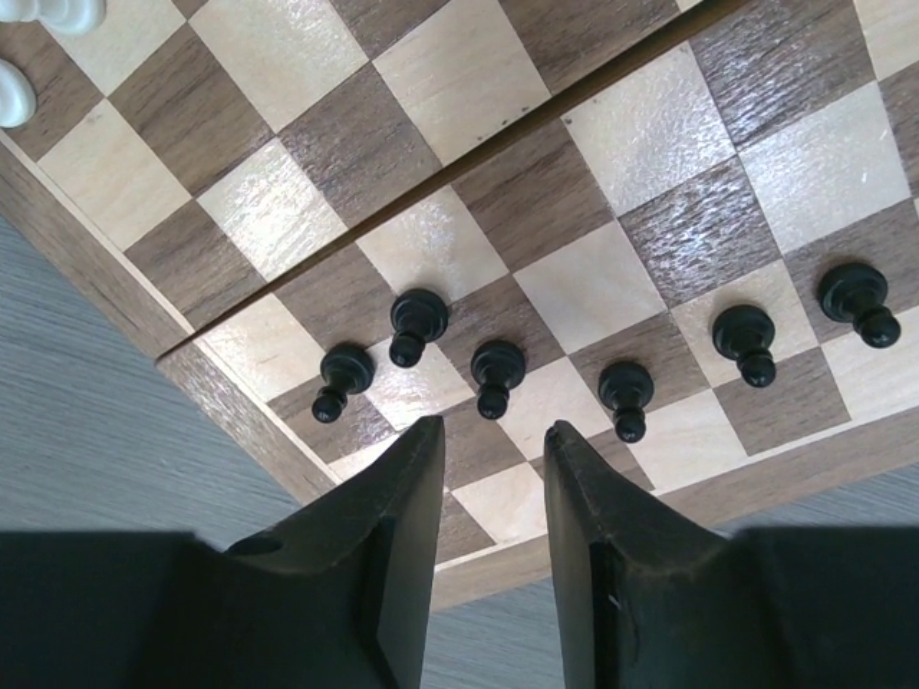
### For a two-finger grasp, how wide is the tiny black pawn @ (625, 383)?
1.3 cm

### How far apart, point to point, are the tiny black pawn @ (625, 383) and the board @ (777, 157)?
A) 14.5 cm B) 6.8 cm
B

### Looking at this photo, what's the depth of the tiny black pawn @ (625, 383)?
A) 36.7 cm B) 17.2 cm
B

